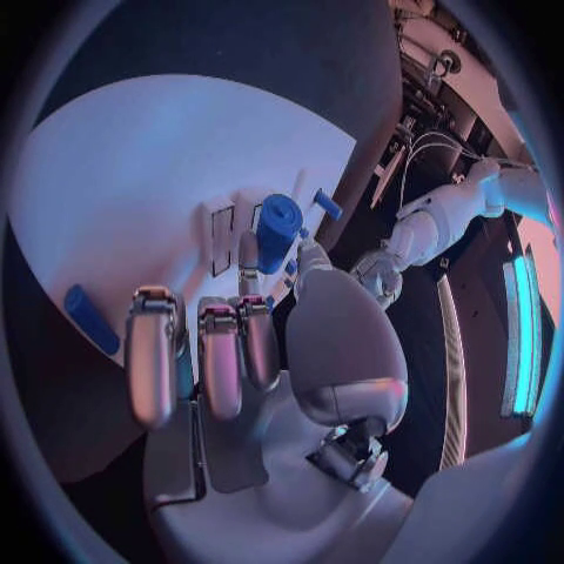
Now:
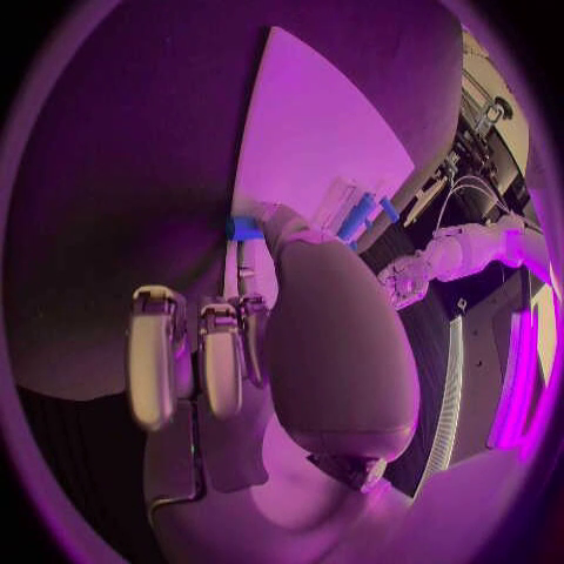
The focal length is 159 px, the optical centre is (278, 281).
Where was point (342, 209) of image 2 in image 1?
[232, 245]
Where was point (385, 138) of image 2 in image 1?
[272, 111]
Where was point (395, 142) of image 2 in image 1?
[301, 113]
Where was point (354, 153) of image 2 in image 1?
[208, 162]
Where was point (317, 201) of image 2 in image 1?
[186, 253]
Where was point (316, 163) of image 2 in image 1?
[138, 220]
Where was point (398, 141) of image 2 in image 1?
[308, 110]
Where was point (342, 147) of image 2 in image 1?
[172, 169]
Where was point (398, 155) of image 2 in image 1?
[319, 131]
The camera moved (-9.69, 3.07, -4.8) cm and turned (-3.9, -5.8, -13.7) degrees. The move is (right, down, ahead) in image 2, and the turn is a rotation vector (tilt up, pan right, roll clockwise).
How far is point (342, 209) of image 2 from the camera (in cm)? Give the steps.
In image 1: (232, 245)
Lens distortion: too large to triangulate
Estimated depth ≈ 18.0 cm
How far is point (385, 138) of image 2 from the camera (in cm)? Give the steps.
In image 1: (272, 111)
Lens distortion: too large to triangulate
Estimated depth ≈ 13.2 cm
